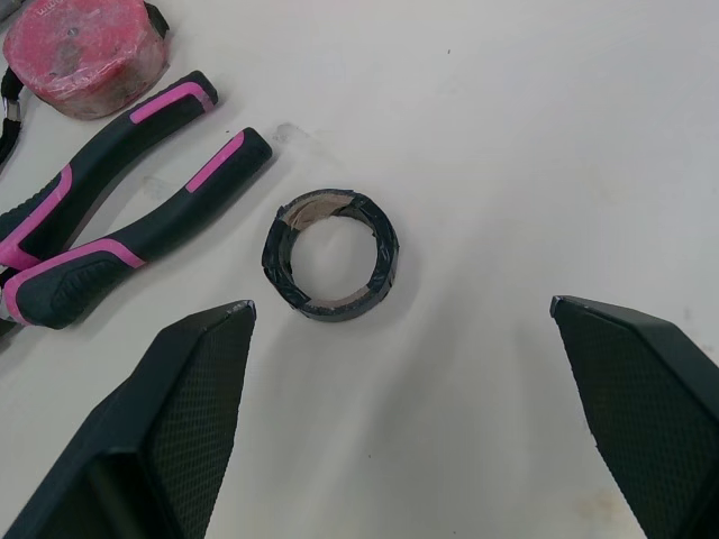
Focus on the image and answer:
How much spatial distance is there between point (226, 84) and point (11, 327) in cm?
12.3

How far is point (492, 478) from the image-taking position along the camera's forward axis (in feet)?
0.40

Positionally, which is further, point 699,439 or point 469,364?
point 469,364

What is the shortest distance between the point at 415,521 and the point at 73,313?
0.13 metres

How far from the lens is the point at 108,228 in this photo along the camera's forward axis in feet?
0.55

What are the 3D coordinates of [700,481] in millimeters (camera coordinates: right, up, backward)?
(46, -28, -59)

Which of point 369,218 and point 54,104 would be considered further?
point 54,104

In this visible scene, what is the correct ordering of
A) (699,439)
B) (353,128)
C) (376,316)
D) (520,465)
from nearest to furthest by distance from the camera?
(699,439) < (520,465) < (376,316) < (353,128)

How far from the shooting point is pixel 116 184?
0.17 m

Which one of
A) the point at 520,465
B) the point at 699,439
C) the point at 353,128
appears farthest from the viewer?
the point at 353,128

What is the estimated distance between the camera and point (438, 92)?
0.17 meters

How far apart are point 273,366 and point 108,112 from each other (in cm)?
13.0

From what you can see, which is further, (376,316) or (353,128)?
(353,128)

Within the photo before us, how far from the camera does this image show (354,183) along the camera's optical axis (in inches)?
6.29

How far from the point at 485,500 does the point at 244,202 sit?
126 mm

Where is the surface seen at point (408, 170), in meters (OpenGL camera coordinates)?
(0.017, 0.036, -0.158)

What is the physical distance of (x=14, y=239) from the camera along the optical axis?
150 mm

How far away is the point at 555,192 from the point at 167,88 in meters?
0.15

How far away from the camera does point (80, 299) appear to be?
0.15 metres

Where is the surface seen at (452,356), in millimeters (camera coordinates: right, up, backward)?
(28, -26, -137)

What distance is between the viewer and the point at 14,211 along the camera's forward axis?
15.7 cm

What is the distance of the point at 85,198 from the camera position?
164 mm

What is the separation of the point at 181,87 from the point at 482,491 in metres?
0.17
